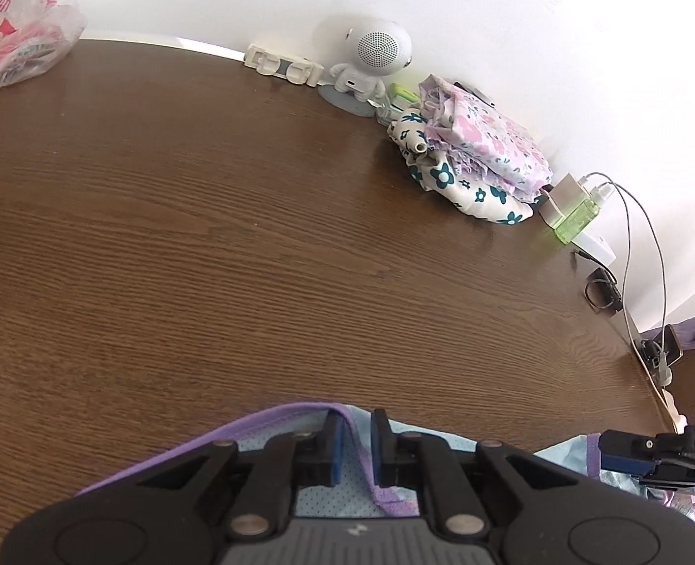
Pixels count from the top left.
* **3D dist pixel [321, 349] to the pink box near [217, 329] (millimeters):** pink box not visible
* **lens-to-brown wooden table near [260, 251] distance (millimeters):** 218
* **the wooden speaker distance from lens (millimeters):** can't see any wooden speaker
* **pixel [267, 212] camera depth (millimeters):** 243
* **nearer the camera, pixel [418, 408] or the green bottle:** pixel [418, 408]
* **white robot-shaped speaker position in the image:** [374, 59]
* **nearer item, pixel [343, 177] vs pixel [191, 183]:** pixel [191, 183]
